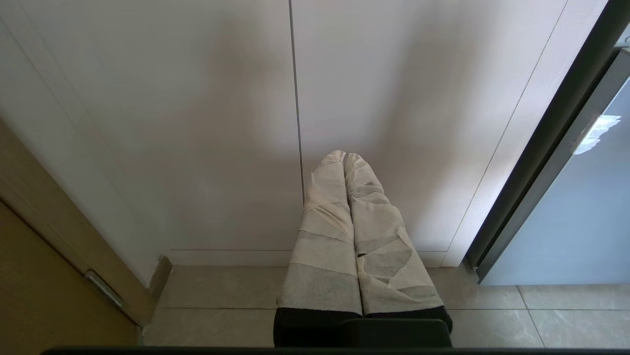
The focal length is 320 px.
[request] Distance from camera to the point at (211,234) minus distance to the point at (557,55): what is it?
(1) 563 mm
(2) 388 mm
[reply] (2)
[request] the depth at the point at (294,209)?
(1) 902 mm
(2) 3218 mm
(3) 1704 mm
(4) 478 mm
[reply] (1)
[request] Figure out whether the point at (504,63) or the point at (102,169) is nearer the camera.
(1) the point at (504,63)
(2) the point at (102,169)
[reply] (1)
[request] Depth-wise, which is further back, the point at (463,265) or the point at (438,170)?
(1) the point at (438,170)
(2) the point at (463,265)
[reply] (2)
